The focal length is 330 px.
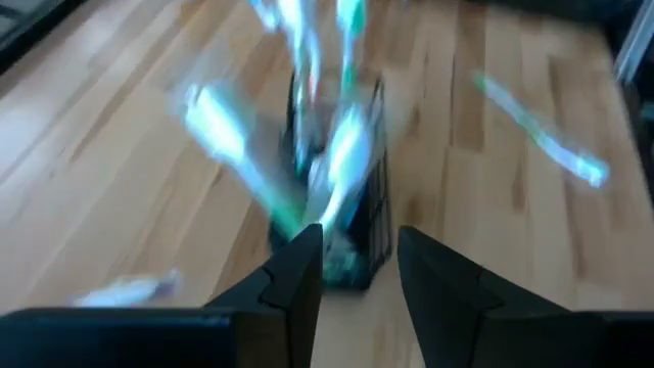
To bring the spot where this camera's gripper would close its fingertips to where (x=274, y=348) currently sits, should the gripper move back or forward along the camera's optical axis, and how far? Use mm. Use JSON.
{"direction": "back", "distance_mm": 60}

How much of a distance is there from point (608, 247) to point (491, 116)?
182 mm

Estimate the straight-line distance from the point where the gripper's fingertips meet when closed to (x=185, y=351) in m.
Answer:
0.078

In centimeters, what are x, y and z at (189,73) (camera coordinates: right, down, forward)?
(-16.6, -13.5, 38.9)

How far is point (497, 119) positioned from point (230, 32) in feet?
1.166

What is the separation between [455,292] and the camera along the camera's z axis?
0.220ft

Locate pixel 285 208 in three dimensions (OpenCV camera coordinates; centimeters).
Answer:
(-2.5, 1.2, 18.9)

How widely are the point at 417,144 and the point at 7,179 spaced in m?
0.400

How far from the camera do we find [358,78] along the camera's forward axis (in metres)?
0.411

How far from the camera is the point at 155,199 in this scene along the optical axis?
305 mm

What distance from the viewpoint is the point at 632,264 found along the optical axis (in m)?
0.314

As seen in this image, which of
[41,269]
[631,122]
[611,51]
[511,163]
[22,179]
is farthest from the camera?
[611,51]

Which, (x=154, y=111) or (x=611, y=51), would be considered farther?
(x=611, y=51)

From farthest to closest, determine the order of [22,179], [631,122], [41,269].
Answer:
[631,122] > [22,179] > [41,269]

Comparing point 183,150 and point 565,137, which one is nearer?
point 183,150

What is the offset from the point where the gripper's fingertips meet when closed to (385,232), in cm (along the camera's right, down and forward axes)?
(4.2, 2.3, 19.9)

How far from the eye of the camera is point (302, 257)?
80 millimetres

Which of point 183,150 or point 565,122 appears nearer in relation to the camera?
point 183,150

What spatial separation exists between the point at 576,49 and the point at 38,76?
703 mm

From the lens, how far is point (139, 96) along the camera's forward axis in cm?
36.5

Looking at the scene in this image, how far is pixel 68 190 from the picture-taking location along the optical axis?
302mm

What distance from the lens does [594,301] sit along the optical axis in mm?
293

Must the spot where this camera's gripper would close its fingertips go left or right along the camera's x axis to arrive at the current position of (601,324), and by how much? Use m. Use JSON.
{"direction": "right", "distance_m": 0.020}

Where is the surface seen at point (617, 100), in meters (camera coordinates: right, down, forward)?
(0.379, -0.114, 0.430)

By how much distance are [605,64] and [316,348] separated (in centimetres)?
54.6

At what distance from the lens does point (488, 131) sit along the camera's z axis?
38.4 centimetres

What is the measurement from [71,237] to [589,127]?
1.857ft
